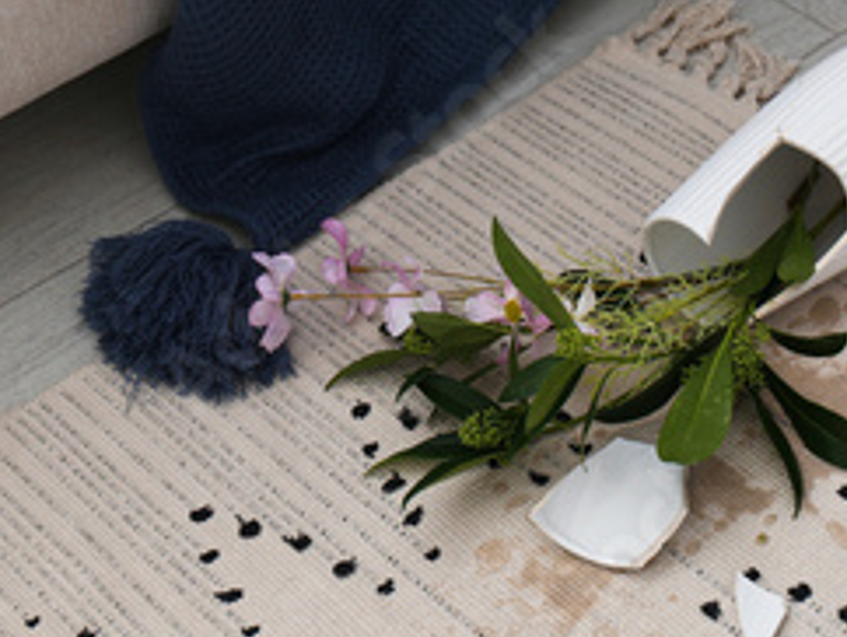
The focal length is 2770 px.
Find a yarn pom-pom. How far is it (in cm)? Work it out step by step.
Position in the image: (180, 309)
Edges: (96, 246), (274, 379)
Apparent size = √((274 − 96)² + (379 − 246)²) = 222 px
Real size ≈ 13.2 cm
Distance = focal length × real size / apparent size = 2770 × 13.2 / 222 = 164.7 cm
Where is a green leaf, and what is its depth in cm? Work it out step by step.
Position in the image: (782, 449)
Edges: (757, 393), (803, 502)
Apparent size = √((803 − 757)² + (502 − 393)²) = 118 px
Real size ≈ 6.6 cm
Distance = focal length × real size / apparent size = 2770 × 6.6 / 118 = 154.9 cm
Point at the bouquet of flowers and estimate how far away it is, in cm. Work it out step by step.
Position in the image: (579, 348)
Edges: (250, 320), (831, 355)
Apparent size = √((831 − 250)² + (355 − 320)²) = 582 px
Real size ≈ 33.4 cm
Distance = focal length × real size / apparent size = 2770 × 33.4 / 582 = 159.0 cm
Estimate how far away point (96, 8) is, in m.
1.64
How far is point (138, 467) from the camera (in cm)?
159.7
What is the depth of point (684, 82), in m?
1.81
